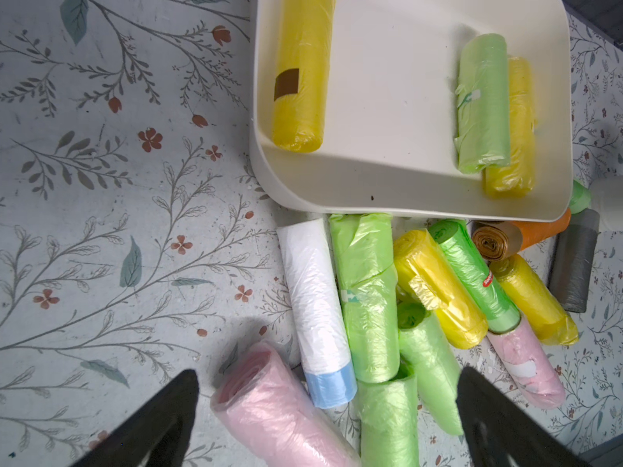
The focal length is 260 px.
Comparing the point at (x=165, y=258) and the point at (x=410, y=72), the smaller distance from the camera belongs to the point at (x=165, y=258).
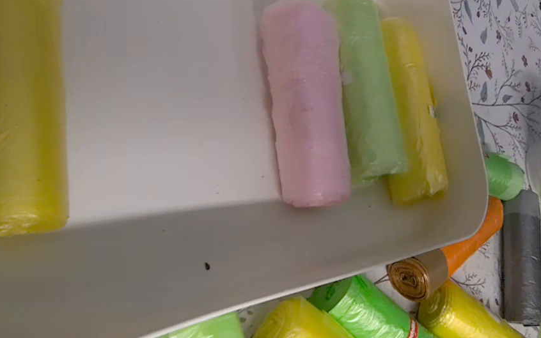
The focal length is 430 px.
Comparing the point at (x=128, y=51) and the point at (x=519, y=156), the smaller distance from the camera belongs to the point at (x=128, y=51).
